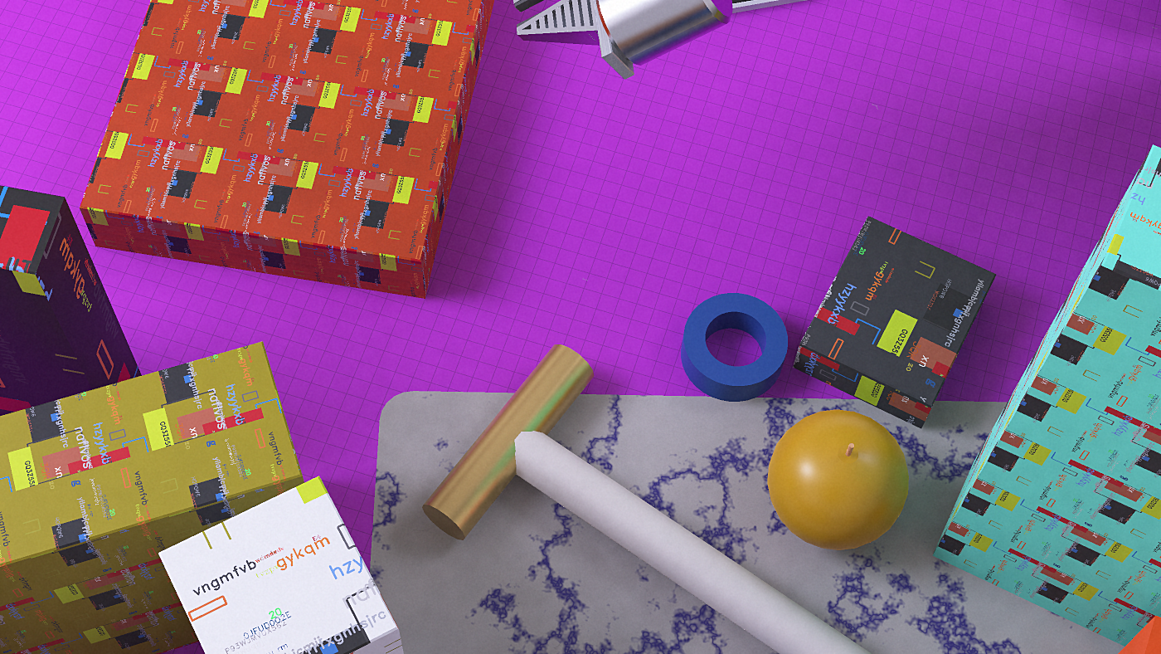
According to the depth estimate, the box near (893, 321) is 37 in from the camera.
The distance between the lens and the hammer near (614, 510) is 35 in.
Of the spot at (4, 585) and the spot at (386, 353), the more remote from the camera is the spot at (386, 353).
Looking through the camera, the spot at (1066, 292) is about 38 in away.
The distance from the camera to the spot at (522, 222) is 39 in.
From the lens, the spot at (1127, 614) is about 34 in away.
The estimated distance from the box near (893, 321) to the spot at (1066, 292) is 4 in.
